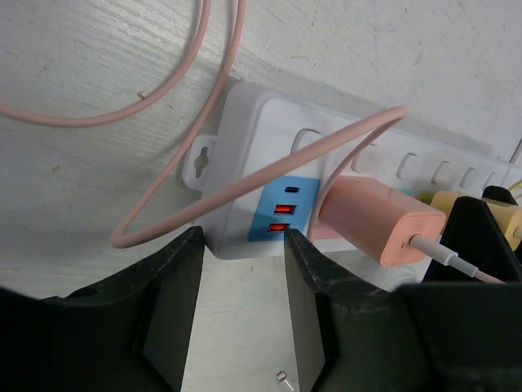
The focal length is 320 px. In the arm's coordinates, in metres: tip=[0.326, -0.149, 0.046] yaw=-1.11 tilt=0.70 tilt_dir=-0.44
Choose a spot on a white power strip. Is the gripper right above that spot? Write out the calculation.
White power strip: pixel (269, 155)
Going straight down, the gripper lands at: (243, 235)
Error right in the picture ≈ 0.013 m
Error up in the picture ≈ 0.037 m
Picture right, in the arm's axes = (cos(yaw), sin(yaw)) = (cos(-1.11), sin(-1.11)) = (0.445, -0.896)
Picture up, in the arm's axes = (-sin(yaw), cos(yaw)) = (0.896, 0.445)
Move = error right × picture right + error up × picture up = 0.013 × (0.445, -0.896) + 0.037 × (0.896, 0.445) = (0.039, 0.005) m
Target = tip + move = (0.326, -0.149) + (0.039, 0.005) = (0.365, -0.144) m
Distance to move = √(0.039² + 0.005²) = 0.039 m
Lined up (within 0.02 m)? 0.039 ≥ 0.02, so no
